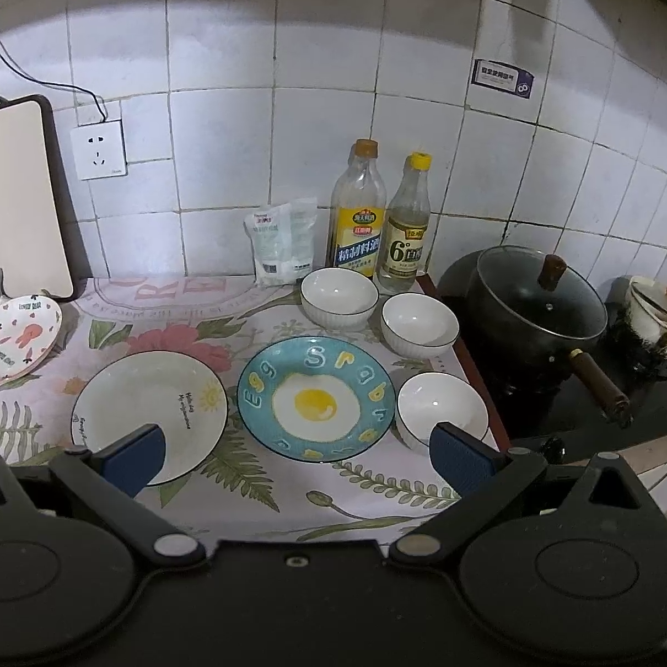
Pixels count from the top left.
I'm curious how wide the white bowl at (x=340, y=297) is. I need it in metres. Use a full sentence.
The estimated width of the white bowl at (x=340, y=297) is 0.120 metres.
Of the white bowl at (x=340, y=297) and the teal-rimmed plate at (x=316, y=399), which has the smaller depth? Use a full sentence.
Measured from the camera, the closer of the white bowl at (x=340, y=297) and the teal-rimmed plate at (x=316, y=399) is the teal-rimmed plate.
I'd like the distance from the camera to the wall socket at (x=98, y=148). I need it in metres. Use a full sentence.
The wall socket at (x=98, y=148) has a depth from the camera of 0.545 metres.
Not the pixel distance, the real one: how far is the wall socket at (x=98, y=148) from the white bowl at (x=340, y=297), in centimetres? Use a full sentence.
In the real scene, the wall socket at (x=98, y=148) and the white bowl at (x=340, y=297) are separated by 46.5 centimetres, point to point.
